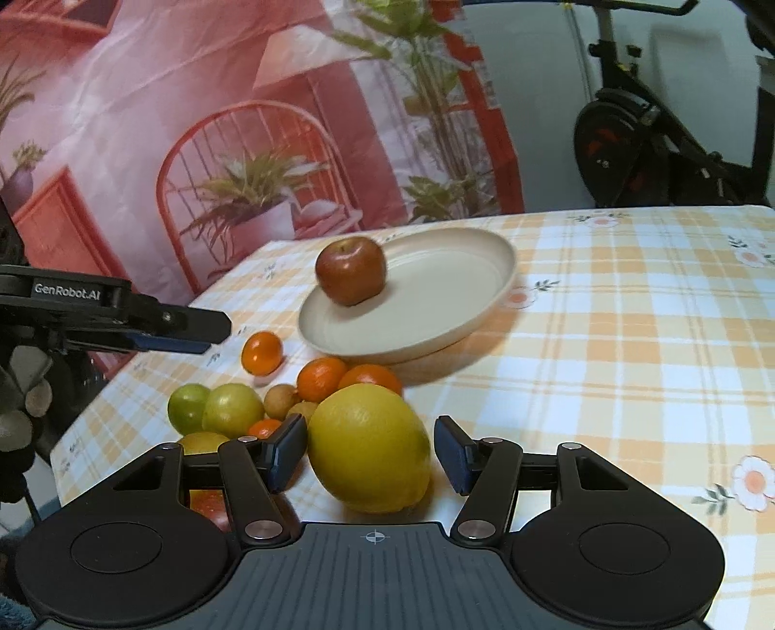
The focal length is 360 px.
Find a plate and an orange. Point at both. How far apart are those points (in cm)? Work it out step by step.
Plate: at (448, 276), depth: about 31.7 cm
Orange: at (318, 379), depth: about 23.1 cm
Gap in the image plane: about 13.2 cm
Depth gap = 31.7 - 23.1 = 8.6 cm
Straight-line distance = sqrt(gap in the image plane^2 + depth gap^2) = sqrt(13.2^2 + 8.6^2) = 15.8 cm
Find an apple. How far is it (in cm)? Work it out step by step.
Pixel: (351, 270)
Edges: (319, 284), (384, 256)
Size in pixels = sqrt((384 - 319)^2 + (284 - 256)^2) = 71 px
Actual size: about 6.4 cm
Distance = focal length * actual size / size in pixels = 360 * 6.4 / 71 = 32.5 cm
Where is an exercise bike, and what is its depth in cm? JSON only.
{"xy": [636, 156], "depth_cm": 80.0}
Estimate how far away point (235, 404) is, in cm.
22.5
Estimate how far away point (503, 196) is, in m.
0.918
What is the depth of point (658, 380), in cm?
15.2
